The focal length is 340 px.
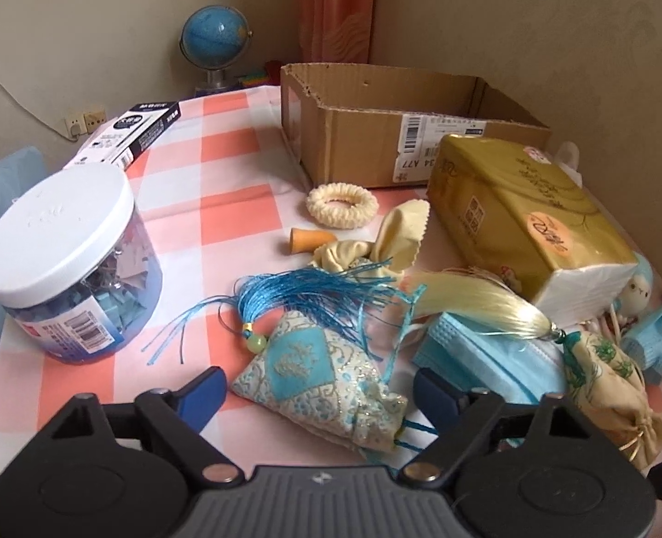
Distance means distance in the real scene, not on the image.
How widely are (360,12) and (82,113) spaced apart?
1013 millimetres

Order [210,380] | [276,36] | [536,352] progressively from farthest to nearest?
[276,36] → [536,352] → [210,380]

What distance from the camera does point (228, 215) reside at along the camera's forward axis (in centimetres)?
23.7

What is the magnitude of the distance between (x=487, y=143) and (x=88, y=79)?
50.82 inches

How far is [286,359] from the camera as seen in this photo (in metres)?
0.142

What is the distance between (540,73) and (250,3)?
0.998 meters

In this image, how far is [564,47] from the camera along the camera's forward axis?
28.9cm

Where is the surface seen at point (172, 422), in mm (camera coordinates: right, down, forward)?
(-41, 39, 75)

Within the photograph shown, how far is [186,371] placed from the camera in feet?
0.516

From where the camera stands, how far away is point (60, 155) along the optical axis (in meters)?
0.988

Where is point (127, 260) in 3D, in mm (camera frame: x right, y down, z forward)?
(-103, -6, 152)

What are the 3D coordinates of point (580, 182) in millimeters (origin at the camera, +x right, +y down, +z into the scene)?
(228, -83, 246)

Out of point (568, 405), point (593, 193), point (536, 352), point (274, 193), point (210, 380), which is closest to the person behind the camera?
point (568, 405)

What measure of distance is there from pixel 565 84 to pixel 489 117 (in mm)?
136

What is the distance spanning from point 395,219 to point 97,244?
146 millimetres

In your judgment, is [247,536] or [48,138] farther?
[48,138]

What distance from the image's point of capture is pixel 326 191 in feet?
0.779

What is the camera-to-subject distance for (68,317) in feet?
0.410

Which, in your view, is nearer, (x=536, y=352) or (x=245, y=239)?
(x=536, y=352)

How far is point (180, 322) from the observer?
0.579ft

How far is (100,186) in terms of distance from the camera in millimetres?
147

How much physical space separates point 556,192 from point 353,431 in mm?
186
